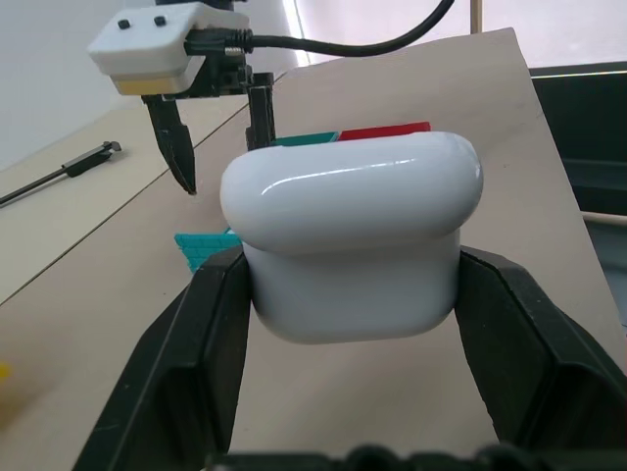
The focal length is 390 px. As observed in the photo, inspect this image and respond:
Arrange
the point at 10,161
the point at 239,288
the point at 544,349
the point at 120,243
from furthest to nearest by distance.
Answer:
1. the point at 10,161
2. the point at 120,243
3. the point at 239,288
4. the point at 544,349

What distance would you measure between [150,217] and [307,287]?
0.290 m

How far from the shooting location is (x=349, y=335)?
0.090 m

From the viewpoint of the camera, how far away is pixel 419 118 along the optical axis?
0.378 m

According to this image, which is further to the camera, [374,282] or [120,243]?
[120,243]

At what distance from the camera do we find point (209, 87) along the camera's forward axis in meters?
0.217

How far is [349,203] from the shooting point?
7.1 cm

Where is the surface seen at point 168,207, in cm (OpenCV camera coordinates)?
(-13.1, -2.9, 34.6)

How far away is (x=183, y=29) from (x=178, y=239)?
113mm

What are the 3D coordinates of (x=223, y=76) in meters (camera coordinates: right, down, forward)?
(-0.050, -0.090, 0.212)

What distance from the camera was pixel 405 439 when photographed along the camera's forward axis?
119mm

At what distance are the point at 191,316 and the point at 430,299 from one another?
0.051 m

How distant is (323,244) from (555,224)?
18.3cm

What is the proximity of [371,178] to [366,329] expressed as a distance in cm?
3.7

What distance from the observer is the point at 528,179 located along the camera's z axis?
0.811ft

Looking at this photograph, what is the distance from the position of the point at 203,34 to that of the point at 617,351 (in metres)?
0.214

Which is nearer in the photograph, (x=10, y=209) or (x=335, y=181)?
(x=335, y=181)

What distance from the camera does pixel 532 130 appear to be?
0.999 feet

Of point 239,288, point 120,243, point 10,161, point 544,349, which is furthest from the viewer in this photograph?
point 10,161

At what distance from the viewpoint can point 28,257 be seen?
1.087ft

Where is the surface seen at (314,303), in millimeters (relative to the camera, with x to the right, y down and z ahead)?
(0, 15, 88)

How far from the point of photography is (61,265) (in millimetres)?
306

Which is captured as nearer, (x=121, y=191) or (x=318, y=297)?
(x=318, y=297)
